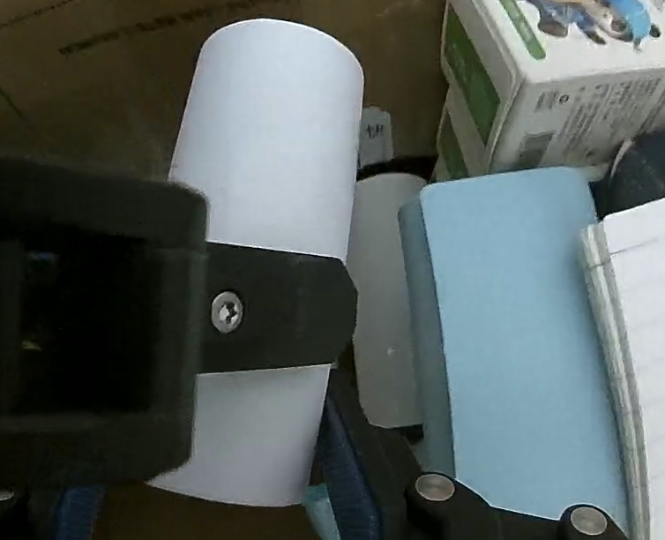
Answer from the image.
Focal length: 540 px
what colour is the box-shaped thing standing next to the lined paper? it's light blue.
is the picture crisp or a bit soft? it's a bit soft and grainy, with the fine print too blurry to read.
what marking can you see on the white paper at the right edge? it has faint ruled lines across it.
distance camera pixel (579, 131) about 14.4cm
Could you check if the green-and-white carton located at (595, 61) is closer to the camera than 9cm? no
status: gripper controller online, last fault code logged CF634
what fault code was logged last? CF634
